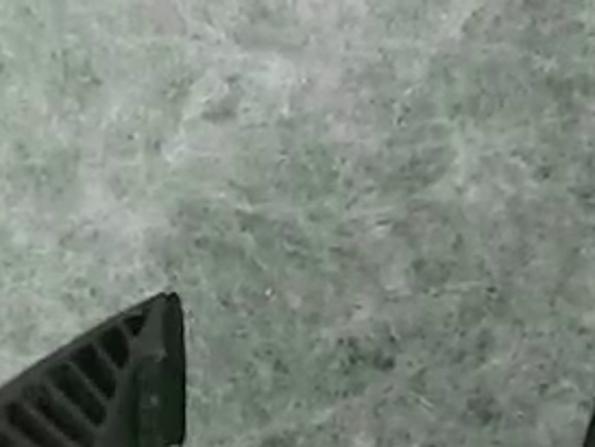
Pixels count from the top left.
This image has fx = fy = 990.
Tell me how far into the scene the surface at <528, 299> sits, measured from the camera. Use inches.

6.4 in

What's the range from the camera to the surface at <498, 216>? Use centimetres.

16.2 cm

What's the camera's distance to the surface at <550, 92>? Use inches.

6.5 in

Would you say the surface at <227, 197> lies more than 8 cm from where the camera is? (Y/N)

Y

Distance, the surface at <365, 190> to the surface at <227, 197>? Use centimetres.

2.2 cm

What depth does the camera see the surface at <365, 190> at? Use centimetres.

15.9 cm

